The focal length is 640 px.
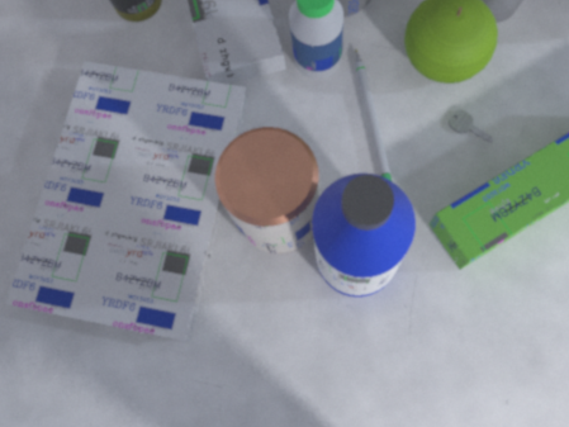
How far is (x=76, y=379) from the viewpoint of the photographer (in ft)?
1.74

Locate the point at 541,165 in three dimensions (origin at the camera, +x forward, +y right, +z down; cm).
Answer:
(50.5, 20.7, -3.9)

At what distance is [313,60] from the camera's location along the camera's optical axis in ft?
1.79

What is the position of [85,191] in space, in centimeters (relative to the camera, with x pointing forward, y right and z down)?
(55.3, -17.1, -1.9)

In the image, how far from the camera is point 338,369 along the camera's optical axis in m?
0.52

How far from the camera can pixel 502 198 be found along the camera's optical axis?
501 mm

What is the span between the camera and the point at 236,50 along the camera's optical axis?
564 millimetres

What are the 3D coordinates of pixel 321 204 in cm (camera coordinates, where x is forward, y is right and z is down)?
(41.3, 2.4, -0.6)

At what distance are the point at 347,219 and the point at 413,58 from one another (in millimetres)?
228

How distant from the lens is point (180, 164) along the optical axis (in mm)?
552

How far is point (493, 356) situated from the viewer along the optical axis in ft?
1.68

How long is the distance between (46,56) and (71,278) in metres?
0.22

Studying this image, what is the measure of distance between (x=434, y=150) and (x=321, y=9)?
0.16 meters

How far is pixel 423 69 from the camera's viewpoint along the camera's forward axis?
0.54 meters

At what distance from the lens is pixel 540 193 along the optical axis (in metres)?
0.50
